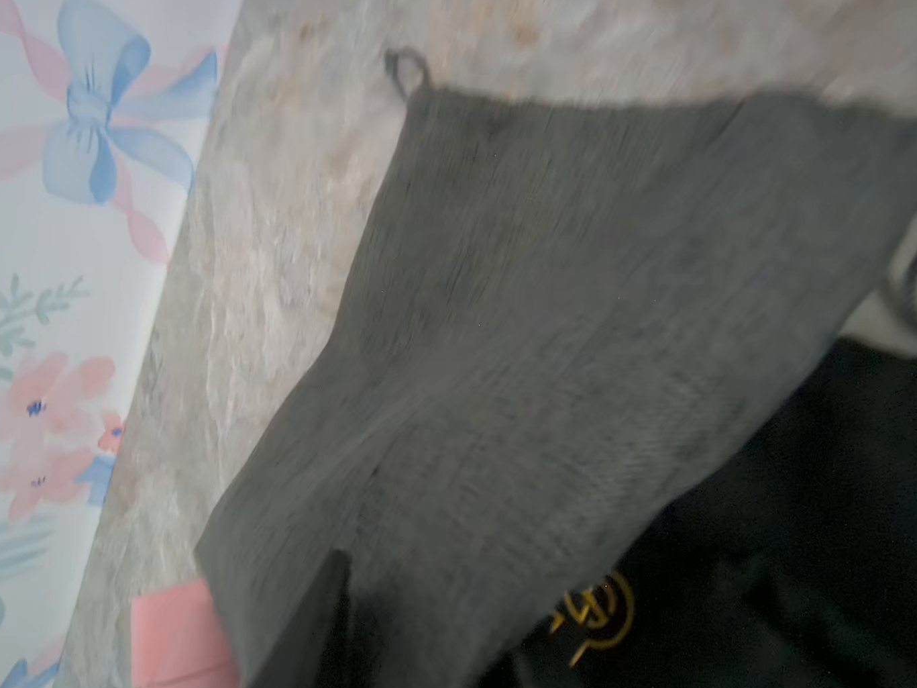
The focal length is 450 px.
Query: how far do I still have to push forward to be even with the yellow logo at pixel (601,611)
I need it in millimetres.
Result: That'd be 34 millimetres.
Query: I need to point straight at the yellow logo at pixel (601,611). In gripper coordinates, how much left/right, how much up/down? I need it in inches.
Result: Move 2.6 inches right and 2.8 inches down.
